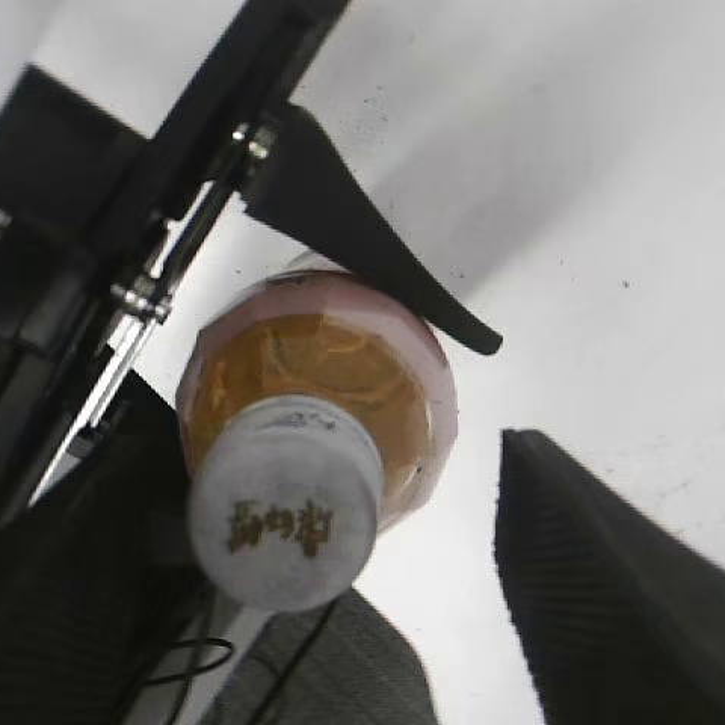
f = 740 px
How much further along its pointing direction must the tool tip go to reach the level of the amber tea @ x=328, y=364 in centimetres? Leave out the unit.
2.8
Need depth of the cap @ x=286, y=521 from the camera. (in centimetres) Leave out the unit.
11.0
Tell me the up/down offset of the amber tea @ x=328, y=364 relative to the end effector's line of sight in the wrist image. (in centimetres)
up: 0.9
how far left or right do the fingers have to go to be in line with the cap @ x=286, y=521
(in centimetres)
left: 0.6
